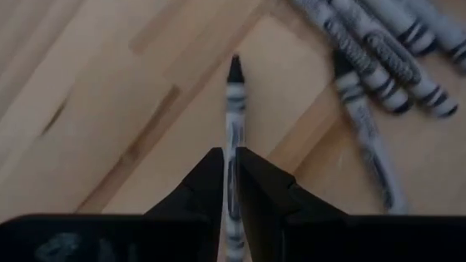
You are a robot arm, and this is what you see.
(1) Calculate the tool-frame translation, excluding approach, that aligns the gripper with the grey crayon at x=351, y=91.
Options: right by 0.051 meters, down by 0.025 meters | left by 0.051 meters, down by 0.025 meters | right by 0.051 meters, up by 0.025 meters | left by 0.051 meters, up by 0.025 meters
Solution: right by 0.051 meters, up by 0.025 meters
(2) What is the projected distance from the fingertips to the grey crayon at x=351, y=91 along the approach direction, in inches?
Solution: 0.6 inches.
